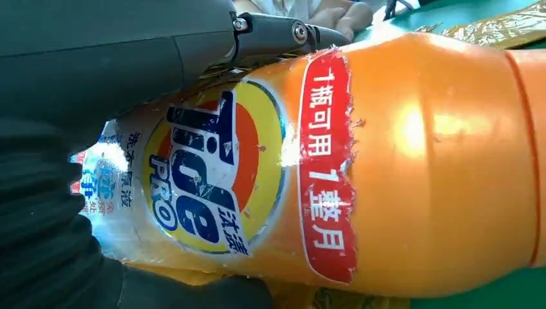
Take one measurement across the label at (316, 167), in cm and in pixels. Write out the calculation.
Real size: about 1.3 cm
Edges: (298, 168), (346, 166)
Size in pixels = sqrt((346 - 298)^2 + (168 - 166)^2) = 48 px
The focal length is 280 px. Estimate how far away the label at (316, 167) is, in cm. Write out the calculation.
Depth = focal length * real size / size in pixels = 280 * 1.3 / 48 = 7.6 cm
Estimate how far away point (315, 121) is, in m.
0.078
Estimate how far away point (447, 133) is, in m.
0.067
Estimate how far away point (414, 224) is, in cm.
6.7
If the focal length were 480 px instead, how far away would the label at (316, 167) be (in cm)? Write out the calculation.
Depth = focal length * real size / size in pixels = 480 * 1.3 / 48 = 13.0 cm
